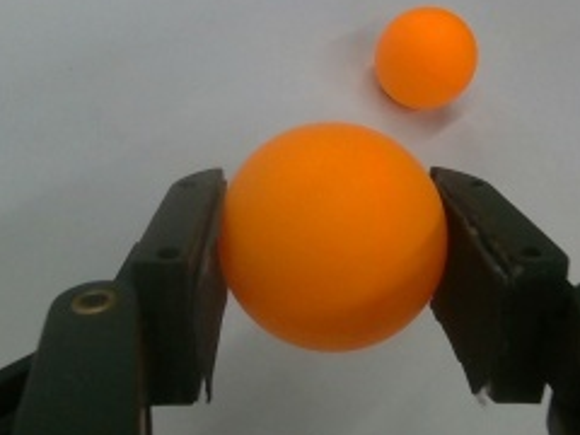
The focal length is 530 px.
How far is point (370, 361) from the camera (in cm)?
16.2
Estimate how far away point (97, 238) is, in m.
0.160
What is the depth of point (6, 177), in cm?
16.2
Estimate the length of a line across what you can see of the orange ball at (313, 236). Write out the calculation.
Physical span ≈ 3.6 cm
Opposite edges: (221, 236), (445, 236)
Apparent span = 445 − 221 = 224 px
